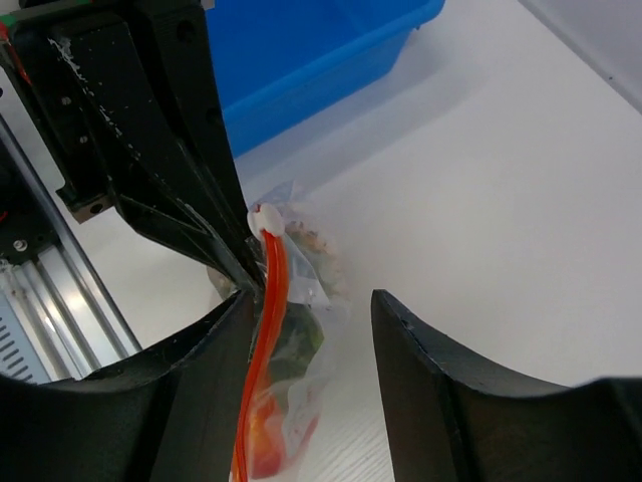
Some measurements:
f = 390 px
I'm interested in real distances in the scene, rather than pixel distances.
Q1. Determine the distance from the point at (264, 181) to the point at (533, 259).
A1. About 13.5 in.

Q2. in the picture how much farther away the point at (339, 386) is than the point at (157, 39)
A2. About 11.6 in.

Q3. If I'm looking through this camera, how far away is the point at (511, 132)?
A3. About 20.7 in.

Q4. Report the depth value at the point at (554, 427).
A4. About 1.7 in.

